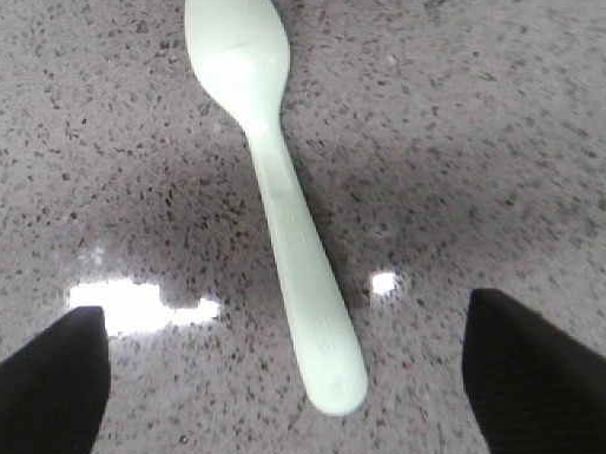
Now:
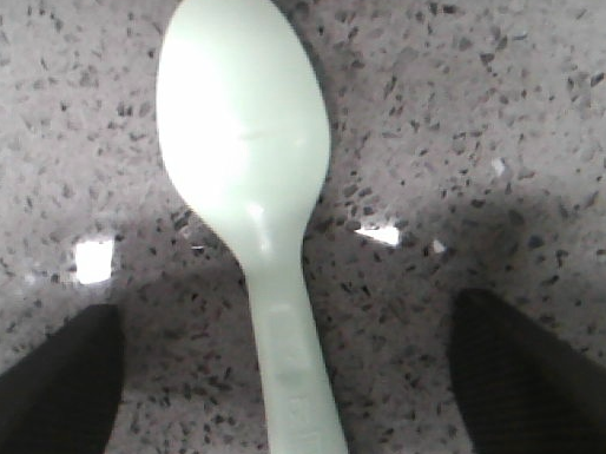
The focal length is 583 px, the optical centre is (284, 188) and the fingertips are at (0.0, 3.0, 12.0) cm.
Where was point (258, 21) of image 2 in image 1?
out of view
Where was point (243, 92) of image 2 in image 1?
[235, 22]
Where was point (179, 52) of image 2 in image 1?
[195, 1]
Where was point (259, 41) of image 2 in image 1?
out of view
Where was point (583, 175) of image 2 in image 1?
[441, 59]
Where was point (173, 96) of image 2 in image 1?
[195, 26]
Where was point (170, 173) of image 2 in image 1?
[196, 76]
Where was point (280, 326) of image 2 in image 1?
[271, 164]
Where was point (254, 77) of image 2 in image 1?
[240, 13]
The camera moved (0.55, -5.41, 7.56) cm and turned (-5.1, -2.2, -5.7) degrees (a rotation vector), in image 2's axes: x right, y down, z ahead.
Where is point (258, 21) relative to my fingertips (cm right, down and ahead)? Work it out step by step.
Same point in image 1: out of view, so can't triangulate
Depth by eye: about 11.1 cm
Right of the camera = (x - centre x) * depth / focal length = (258 - 284) * 11.1 / 583 = -0.5 cm
Down from the camera = (y - centre y) * depth / focal length = (21 - 188) * 11.1 / 583 = -3.2 cm
Offset = (right, down, depth) - fingertips = (-0.5, -3.2, 11.1) - (0.0, 3.0, 12.0) = (-0.5, -6.2, -0.9) cm
Between the fingers? no
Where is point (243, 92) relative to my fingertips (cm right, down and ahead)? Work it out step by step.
Same point in image 1: (235, 22)
Lens distortion: small
With the camera's turn undone = (235, 22) rotated by (5.1, 2.2, 5.7) degrees = (276, -38)
Disparity in y = -38 - 92 = -130 px
Pixels from centre = -38 - 188 = -226 px
Depth = (focal length * move down - pixels from centre * move ahead) / disparity = (583 * (-5.41) - (-226) * 7.56) / (-130) = (-3154.03 - (-1708.56)) / (-130) = -1445.47 / (-130) = 11.1 cm
Right of the camera = (x - centre x) * depth / focal length = (243 - 284) * 11.1 / 583 = -0.8 cm
Down from the camera = (y - centre y) * depth / focal length = (92 - 188) * 11.1 / 583 = -1.8 cm
Offset = (right, down, depth) - fingertips = (-0.8, -1.8, 11.1) - (0.0, 3.0, 12.0) = (-0.8, -4.8, -0.9) cm
Between the fingers? no
